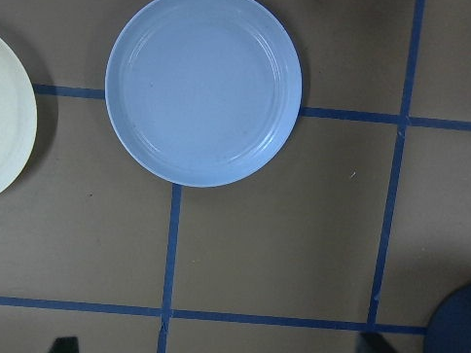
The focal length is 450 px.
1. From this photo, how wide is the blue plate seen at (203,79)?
7.9in.
